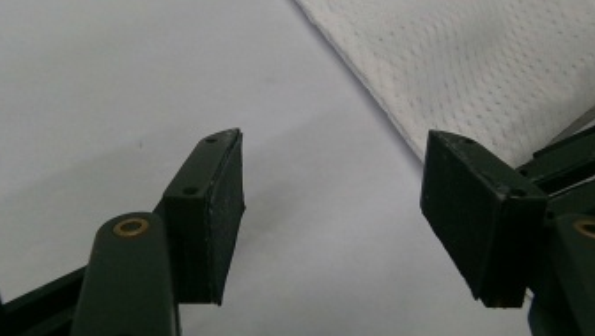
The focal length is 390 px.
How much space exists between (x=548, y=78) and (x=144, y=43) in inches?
7.56

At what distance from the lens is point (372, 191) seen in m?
0.153

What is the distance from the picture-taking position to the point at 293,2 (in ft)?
0.582

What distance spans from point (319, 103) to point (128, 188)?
0.268 feet

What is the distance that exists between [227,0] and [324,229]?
11.0 cm

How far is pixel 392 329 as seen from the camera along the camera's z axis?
136mm

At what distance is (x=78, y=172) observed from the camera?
0.131 metres

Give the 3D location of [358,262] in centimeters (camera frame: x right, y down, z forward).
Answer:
(2.2, 3.4, 14.2)

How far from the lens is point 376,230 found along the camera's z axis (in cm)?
14.8

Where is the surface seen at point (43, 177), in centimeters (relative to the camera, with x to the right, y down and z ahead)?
(-8.5, 0.3, 12.8)

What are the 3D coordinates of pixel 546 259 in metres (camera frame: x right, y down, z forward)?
(0.045, 0.017, 0.070)

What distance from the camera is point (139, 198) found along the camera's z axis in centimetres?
13.2

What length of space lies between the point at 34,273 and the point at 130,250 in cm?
7.8

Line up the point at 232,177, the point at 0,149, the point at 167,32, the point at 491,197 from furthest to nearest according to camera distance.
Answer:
the point at 167,32
the point at 0,149
the point at 232,177
the point at 491,197

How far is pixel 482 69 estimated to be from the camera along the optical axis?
18.6cm

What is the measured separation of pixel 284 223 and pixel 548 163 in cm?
10.2

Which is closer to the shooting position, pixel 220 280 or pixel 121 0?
pixel 220 280

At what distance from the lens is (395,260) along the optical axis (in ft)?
0.476

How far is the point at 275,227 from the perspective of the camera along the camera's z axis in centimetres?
14.0

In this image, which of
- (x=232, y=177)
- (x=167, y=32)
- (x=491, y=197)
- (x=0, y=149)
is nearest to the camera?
(x=491, y=197)

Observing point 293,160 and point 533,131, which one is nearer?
point 293,160

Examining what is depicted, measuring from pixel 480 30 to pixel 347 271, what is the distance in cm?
14.4

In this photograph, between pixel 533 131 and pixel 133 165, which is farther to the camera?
pixel 533 131
